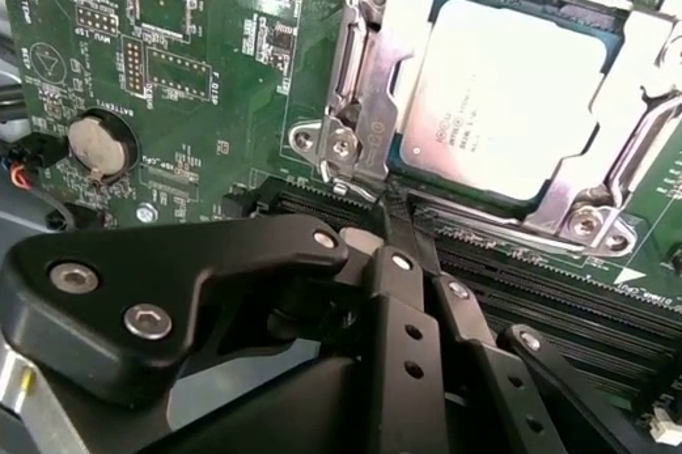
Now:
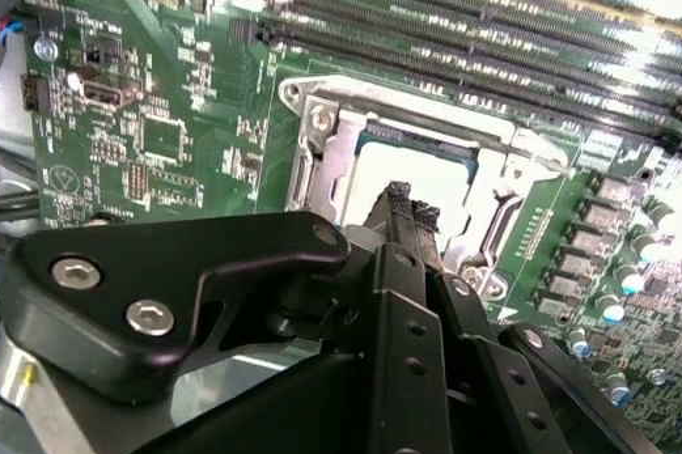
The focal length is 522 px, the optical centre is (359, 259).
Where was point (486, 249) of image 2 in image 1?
[614, 178]
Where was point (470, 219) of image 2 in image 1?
[598, 129]
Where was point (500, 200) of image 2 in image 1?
[650, 102]
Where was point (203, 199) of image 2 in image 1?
[218, 93]
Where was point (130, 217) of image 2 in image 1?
[129, 116]
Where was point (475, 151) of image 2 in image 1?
[622, 16]
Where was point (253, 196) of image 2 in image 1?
[284, 90]
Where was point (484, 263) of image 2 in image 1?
[609, 201]
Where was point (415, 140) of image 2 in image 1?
[524, 0]
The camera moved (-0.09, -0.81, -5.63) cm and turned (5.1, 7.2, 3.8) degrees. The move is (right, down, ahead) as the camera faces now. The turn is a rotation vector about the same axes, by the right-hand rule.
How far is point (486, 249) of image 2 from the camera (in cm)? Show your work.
In image 1: (614, 178)
Lens distortion: small
With the camera's turn undone = (614, 178) rotated by (-5.1, -7.2, -3.8) degrees = (531, 214)
Disparity in x = 531 - 486 = 45 px
Pixels from centre = 531 - 359 = 172 px
Depth = (focal length × move right - pixels from centre × move ahead) / disparity = (522 × (-0.09) - 172 × (-5.63)) / 45 = (-46.98 - (-968.36)) / 45 = 921.38 / 45 = 20.5 cm
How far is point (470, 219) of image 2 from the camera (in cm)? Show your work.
In image 1: (598, 129)
Lens distortion: small
With the camera's turn undone = (598, 129) rotated by (-5.1, -7.2, -3.8) degrees = (512, 170)
Disparity in y = 170 - 219 = -49 px
Pixels from centre = 170 - 259 = -89 px
Depth = (focal length × move down - pixels from centre × move ahead) / disparity = (522 × (-0.81) - (-89) × (-5.63)) / (-49) = (-422.82 - 501.07) / (-49) = -923.89 / (-49) = 18.9 cm
